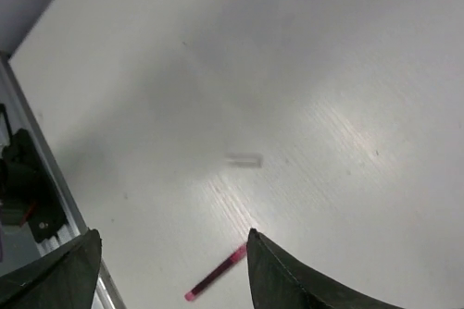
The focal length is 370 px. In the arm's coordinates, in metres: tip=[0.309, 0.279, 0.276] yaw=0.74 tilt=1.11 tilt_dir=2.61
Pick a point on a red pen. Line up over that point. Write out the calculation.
Red pen: at (238, 254)
Going straight down, the gripper lands at: (311, 246)
Error right in the picture ≈ -0.079 m
Error up in the picture ≈ -0.009 m
Picture right, in the arm's axes = (cos(yaw), sin(yaw)) = (cos(0.74), sin(0.74)) = (0.738, 0.674)
Picture up, in the arm's axes = (-sin(yaw), cos(yaw)) = (-0.674, 0.738)
Move = error right * picture right + error up * picture up = -0.079 * (0.738, 0.674) + (-0.009) * (-0.674, 0.738) = (-0.052, -0.060) m
Target = tip + move = (0.309, 0.279) + (-0.052, -0.060) = (0.257, 0.219) m
Distance to move = sqrt((-0.052)^2 + (-0.060)^2) = 0.079 m
Already lined up (within 0.02 m)? 0.079 >= 0.02, so no
